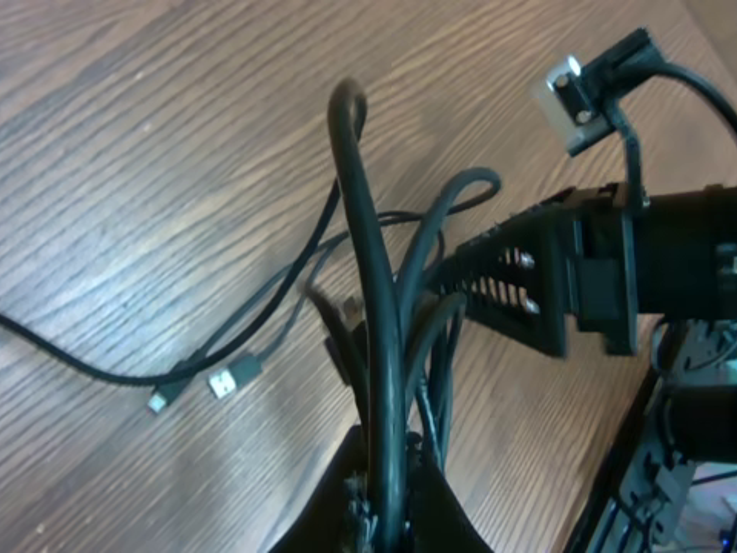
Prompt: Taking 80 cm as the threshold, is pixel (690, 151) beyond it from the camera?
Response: No.

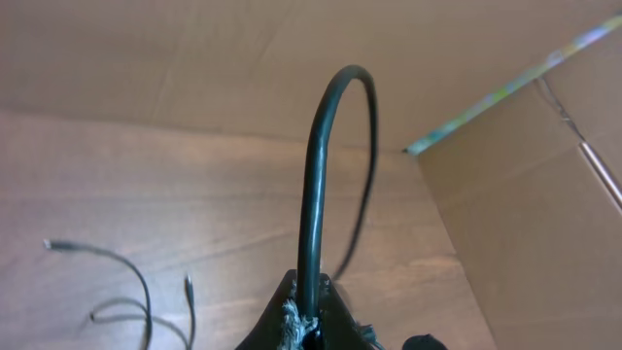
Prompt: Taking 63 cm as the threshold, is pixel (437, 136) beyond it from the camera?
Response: Yes.

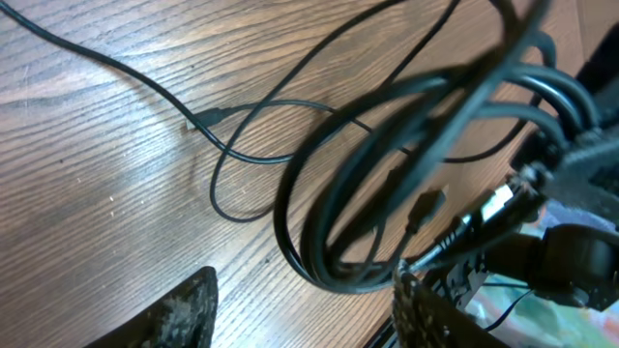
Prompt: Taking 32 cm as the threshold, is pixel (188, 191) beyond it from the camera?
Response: No.

